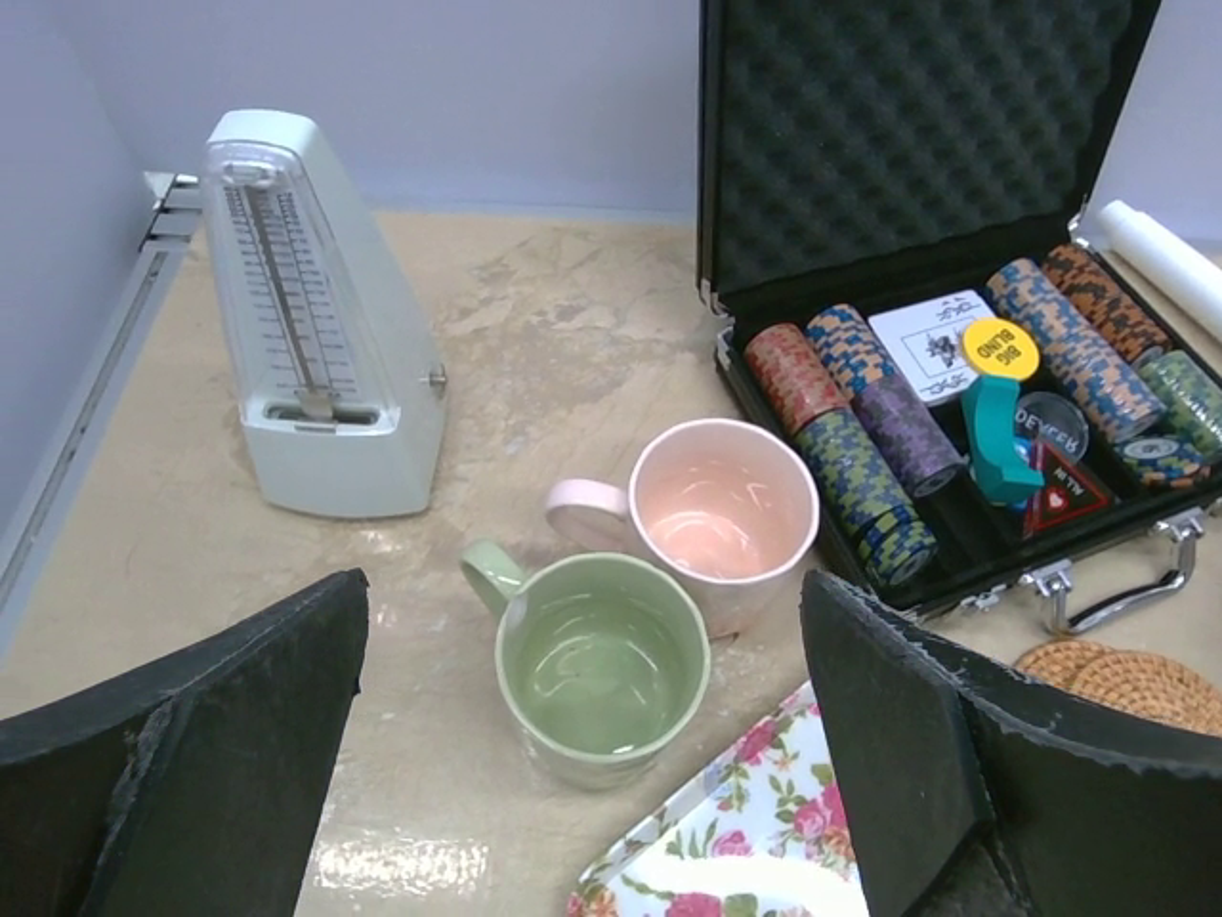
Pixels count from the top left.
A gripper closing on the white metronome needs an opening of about 93 millimetres.
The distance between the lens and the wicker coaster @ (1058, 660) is 397 millimetres.
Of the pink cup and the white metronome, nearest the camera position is the white metronome.
